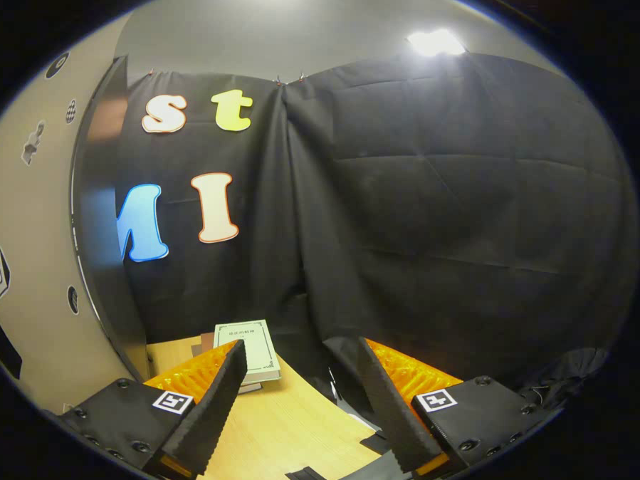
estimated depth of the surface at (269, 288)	94.4 centimetres
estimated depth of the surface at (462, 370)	56.2 centimetres
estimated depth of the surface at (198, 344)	63.0 centimetres
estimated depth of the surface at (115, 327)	25.6 centimetres
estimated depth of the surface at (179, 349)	58.2 centimetres
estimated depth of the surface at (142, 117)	53.7 centimetres
